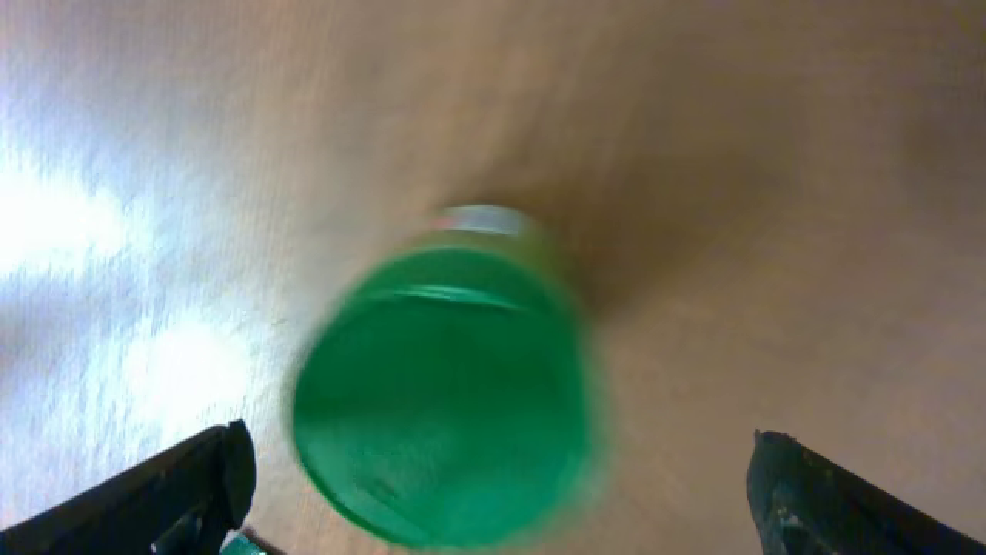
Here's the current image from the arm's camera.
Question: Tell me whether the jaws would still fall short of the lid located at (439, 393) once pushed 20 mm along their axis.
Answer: no

